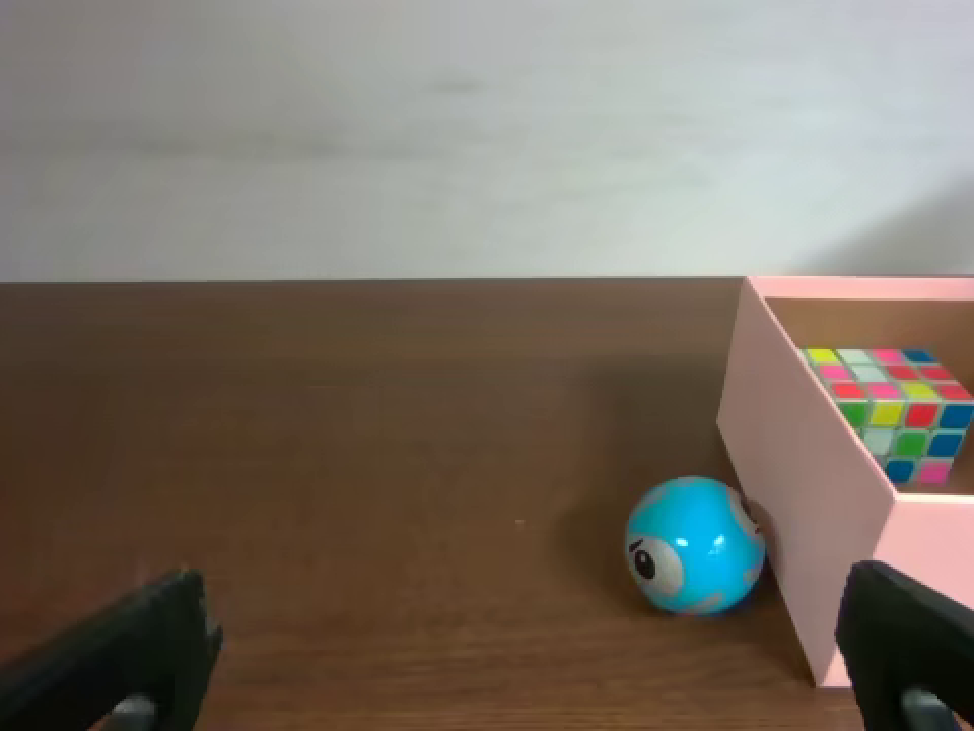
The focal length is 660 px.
To get the multicoloured puzzle cube at column 908, row 407 onto the blue ball, is the required image direction down or up?
Answer: Down.
Left or right: which way does the blue ball travel to reach the multicoloured puzzle cube at column 908, row 407 in this shot?
Answer: Right.
Does moving the gripper forward 4 inches result in the fingertips passing the multicoloured puzzle cube at column 908, row 407?
Answer: No.
